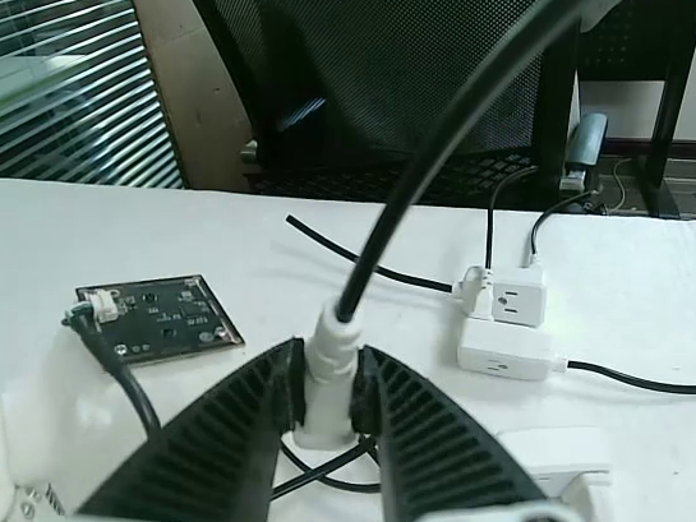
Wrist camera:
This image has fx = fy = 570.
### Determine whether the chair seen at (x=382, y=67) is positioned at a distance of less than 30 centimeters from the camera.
No.

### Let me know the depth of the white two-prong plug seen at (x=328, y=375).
~12.7 centimeters.

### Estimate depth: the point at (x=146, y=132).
~117.7 centimeters.

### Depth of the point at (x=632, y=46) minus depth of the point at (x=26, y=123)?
~79.7 centimeters.

